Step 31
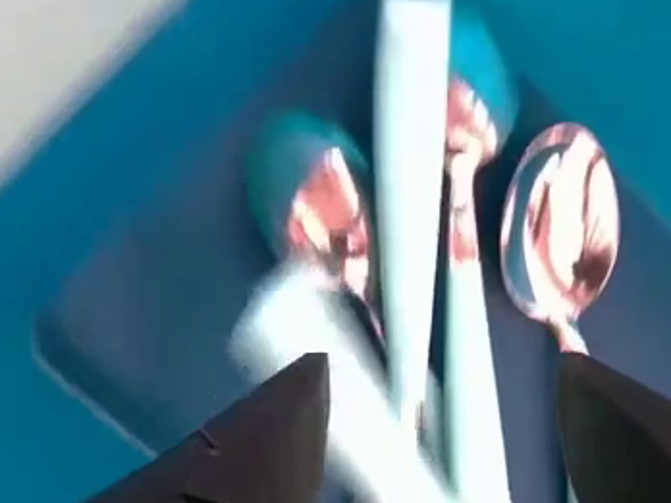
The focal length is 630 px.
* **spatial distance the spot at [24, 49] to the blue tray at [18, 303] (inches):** 2.8
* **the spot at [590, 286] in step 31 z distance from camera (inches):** 7.4
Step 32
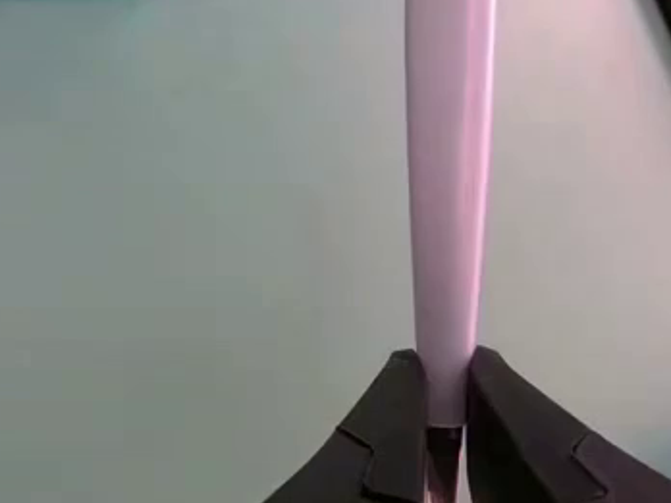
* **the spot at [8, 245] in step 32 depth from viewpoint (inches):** 9.1
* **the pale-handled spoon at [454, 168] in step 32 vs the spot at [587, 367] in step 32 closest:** pale-handled spoon at [454, 168] in step 32
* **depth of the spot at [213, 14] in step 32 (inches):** 11.3
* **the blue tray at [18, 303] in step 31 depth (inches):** 7.3
